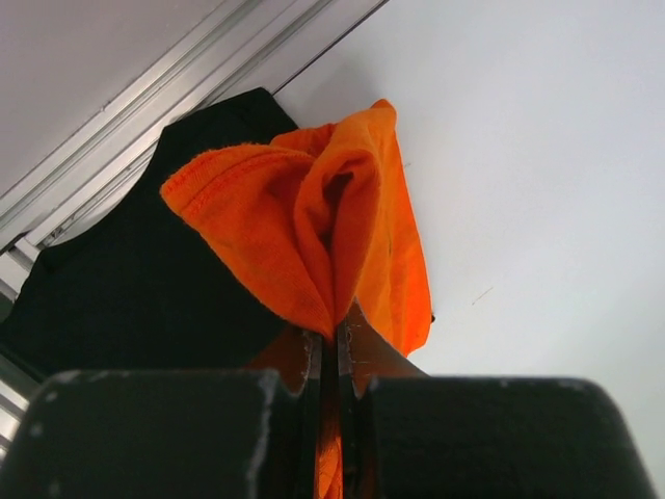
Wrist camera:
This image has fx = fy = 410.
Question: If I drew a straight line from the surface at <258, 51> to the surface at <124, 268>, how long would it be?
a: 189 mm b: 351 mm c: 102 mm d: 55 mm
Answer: a

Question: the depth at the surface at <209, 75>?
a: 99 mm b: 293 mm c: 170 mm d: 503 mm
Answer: b

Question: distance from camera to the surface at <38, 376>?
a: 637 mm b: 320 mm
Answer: b

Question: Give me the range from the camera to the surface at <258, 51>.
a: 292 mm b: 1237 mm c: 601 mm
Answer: a

